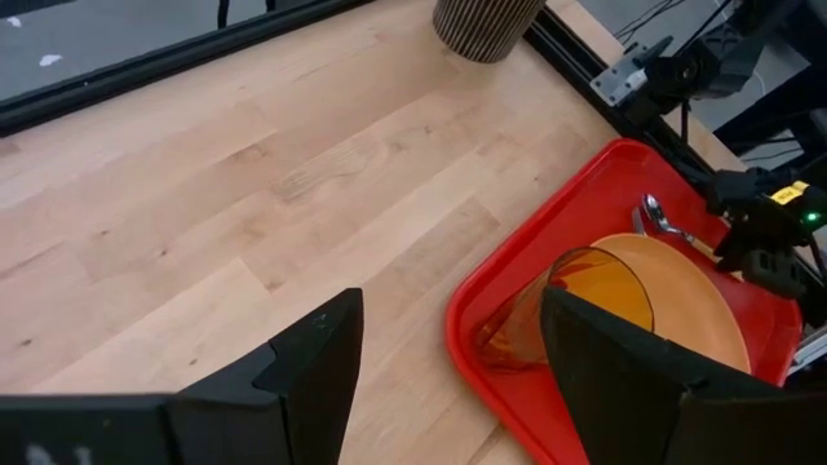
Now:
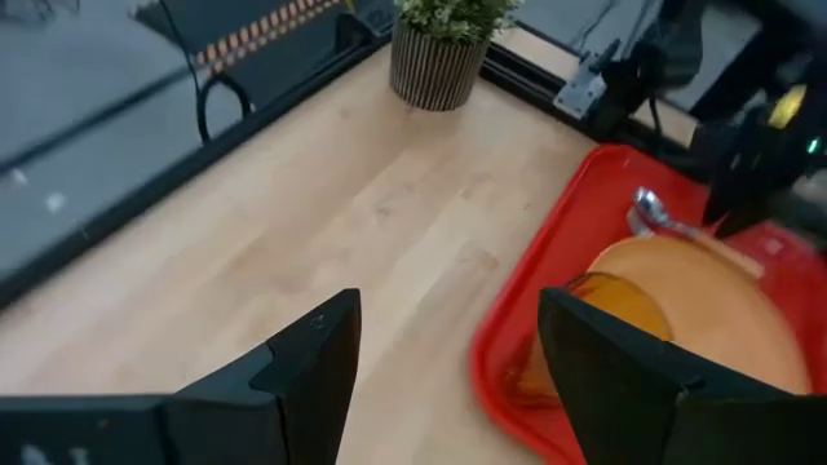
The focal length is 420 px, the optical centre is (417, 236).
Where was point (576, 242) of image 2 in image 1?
[576, 225]
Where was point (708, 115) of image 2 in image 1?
[732, 139]
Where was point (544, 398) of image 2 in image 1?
[510, 360]
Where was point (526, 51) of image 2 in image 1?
[576, 24]
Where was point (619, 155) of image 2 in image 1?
[639, 153]
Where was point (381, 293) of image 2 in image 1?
[378, 223]
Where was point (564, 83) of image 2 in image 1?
[605, 67]
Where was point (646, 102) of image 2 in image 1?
[679, 108]
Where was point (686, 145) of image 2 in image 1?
[704, 160]
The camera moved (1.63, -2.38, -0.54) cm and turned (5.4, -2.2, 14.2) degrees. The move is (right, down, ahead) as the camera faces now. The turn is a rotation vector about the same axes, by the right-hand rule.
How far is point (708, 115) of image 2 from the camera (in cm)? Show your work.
In image 1: (732, 139)
Lens distortion: small
Without the rotation = (732, 139) rotated by (-5.4, 2.2, -14.2) degrees = (720, 102)
Shift in y = 102 − 115 = -13 px
Pixels from centre = 102 − 236 = -134 px
Depth = (focal length × move down − pixels from centre × move ahead) ÷ shift = (420 × (-2.38) − (-134) × (-0.54)) ÷ (-13) = (-999.6 − 72.36) ÷ (-13) = -1071.96 ÷ (-13) = 82.5 cm
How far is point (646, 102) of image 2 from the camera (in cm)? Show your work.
In image 1: (679, 108)
Lens distortion: small
Without the rotation = (679, 108) rotated by (-5.4, 2.2, -14.2) degrees = (659, 86)
Shift in y = 86 − 102 = -16 px
Pixels from centre = 86 − 236 = -150 px
Depth = (focal length × move down − pixels from centre × move ahead) ÷ shift = (420 × (-2.38) − (-150) × (-0.54)) ÷ (-16) = (-999.6 − 81) ÷ (-16) = -1080.6 ÷ (-16) = 67.5 cm
